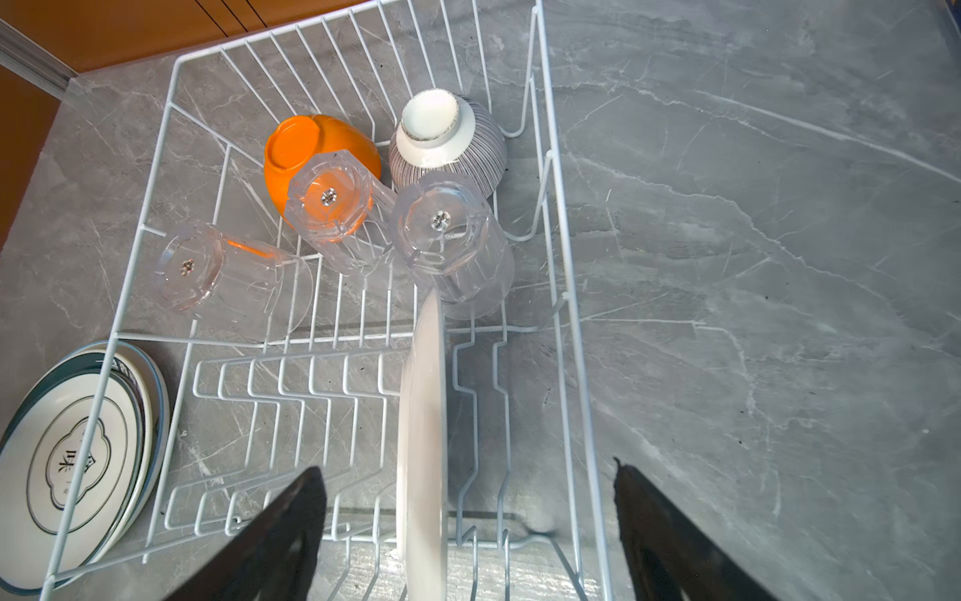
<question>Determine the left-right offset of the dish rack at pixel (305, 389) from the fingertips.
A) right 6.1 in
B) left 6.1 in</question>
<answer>B</answer>
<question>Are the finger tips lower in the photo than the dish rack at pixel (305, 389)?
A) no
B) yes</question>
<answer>B</answer>
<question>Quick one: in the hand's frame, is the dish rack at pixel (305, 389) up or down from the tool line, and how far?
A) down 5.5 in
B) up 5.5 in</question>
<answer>A</answer>
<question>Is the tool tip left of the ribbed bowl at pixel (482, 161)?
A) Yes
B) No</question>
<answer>A</answer>
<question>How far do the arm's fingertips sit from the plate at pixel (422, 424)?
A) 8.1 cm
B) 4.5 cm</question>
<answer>B</answer>
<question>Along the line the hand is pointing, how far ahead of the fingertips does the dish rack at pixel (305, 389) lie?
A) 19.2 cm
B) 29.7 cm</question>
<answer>A</answer>
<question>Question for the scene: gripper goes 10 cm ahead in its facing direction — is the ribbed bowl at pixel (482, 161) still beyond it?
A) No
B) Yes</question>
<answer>B</answer>
